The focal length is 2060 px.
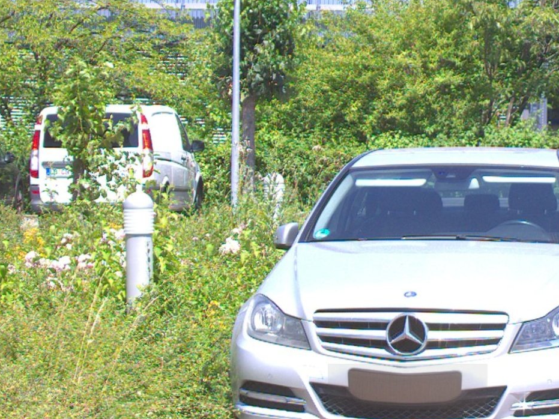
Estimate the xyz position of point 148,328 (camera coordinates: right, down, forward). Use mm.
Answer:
(-681, 613, 10734)

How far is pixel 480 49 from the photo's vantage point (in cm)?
3516

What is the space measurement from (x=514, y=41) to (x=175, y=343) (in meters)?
24.2

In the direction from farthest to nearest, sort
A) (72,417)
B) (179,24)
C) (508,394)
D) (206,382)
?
1. (179,24)
2. (206,382)
3. (508,394)
4. (72,417)

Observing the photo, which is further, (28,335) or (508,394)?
(28,335)

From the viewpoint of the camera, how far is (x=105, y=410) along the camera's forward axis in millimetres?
8499

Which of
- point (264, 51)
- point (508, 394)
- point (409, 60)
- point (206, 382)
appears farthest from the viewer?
point (409, 60)

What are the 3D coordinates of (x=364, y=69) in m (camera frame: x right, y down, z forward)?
(1.47, -2.39, 35.33)

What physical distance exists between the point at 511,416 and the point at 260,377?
3.96 ft

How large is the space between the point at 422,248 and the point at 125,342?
1511 mm

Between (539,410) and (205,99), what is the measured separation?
29304 millimetres

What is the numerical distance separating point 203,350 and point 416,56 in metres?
24.4

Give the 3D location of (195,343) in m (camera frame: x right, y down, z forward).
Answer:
(-0.41, 0.64, 10.01)

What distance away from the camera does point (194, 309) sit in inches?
444

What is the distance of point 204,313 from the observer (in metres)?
11.2

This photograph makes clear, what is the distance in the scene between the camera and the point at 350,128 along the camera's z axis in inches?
1438

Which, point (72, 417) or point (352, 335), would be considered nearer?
point (72, 417)

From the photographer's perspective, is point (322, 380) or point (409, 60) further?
point (409, 60)

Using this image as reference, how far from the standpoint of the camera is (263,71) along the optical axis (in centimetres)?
3138

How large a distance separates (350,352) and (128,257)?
16.2ft

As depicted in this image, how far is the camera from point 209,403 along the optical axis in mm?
9696

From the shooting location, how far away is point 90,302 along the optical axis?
11.8 m

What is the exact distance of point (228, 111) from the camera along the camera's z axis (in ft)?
120
